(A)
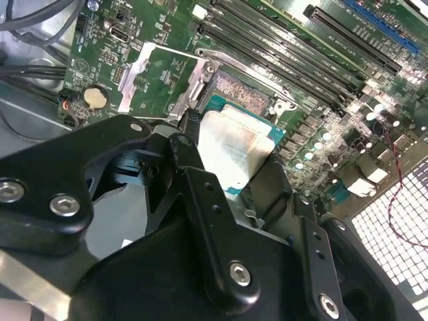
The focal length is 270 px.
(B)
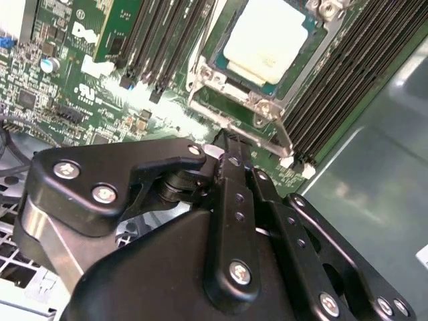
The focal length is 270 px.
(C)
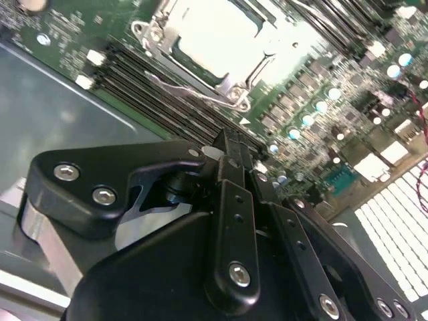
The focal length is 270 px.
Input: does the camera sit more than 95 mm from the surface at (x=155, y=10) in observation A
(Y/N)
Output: Y
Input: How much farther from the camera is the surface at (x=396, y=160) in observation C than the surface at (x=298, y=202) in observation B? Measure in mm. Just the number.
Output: 78
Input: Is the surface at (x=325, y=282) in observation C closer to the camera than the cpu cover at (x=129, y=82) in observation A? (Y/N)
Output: Y
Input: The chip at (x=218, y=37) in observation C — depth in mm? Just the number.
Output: 176
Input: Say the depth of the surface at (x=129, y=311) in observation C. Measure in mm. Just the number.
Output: 50
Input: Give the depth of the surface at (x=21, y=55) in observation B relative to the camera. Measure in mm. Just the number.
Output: 177
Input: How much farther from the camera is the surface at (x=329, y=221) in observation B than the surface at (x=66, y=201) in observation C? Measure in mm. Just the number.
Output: 117
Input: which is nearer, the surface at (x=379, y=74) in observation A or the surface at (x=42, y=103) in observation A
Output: surface at (x=379, y=74) in observation A
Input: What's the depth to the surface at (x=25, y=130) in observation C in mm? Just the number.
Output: 221
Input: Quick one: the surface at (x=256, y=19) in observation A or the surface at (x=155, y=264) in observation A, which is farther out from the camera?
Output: surface at (x=256, y=19) in observation A
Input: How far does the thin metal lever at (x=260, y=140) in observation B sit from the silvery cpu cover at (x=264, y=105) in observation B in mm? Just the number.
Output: 30
